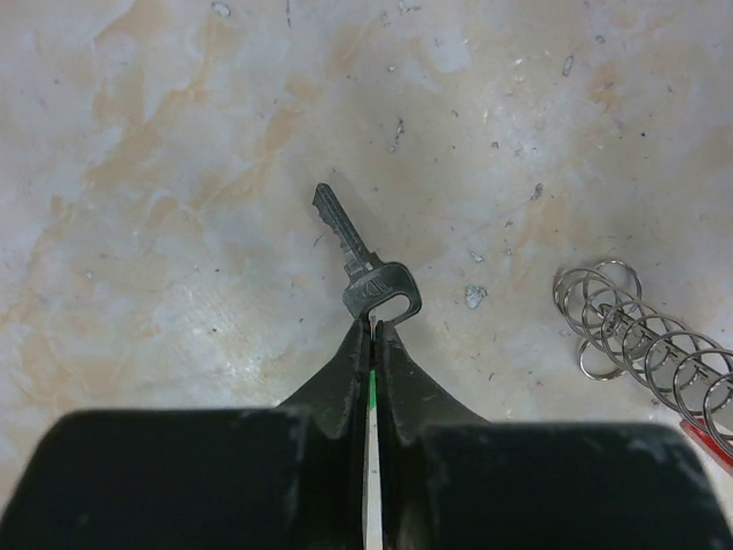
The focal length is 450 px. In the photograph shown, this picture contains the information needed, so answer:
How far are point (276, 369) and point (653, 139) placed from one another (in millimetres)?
160

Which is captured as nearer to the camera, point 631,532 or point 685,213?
point 631,532

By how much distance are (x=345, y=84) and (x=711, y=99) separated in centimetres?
12.7

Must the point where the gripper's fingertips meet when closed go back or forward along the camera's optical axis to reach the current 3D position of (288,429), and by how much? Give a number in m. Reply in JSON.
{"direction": "back", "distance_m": 0.116}

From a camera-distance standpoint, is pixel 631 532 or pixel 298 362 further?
pixel 298 362

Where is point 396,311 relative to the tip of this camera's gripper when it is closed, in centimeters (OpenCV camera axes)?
(0.8, -0.7, 0.7)

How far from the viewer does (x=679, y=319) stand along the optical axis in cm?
17.2

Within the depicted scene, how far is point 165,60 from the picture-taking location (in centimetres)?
14.5

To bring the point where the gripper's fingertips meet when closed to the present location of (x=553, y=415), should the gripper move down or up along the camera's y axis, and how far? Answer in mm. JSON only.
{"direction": "down", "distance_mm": 37}

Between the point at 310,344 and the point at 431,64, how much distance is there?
107 mm

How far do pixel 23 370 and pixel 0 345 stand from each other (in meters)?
0.01

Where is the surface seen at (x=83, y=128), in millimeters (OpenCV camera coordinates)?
(-97, -49, 149)

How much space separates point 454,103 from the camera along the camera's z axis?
15.1cm

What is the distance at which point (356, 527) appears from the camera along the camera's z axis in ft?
0.23

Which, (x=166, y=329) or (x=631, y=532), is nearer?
(x=631, y=532)

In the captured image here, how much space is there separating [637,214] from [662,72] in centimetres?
4.8

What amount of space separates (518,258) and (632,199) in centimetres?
4.6

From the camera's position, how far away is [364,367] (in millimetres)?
104

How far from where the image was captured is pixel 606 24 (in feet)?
0.48

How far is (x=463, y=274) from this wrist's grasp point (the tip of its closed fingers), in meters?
0.04

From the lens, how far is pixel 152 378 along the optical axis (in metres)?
0.17

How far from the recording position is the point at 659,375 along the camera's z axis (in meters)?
0.16

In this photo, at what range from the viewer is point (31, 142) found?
5.87 inches

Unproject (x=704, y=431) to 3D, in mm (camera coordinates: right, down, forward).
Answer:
(115, 54, 153)

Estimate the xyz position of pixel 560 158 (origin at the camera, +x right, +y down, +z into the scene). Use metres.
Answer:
(0.066, -0.041, 0.156)
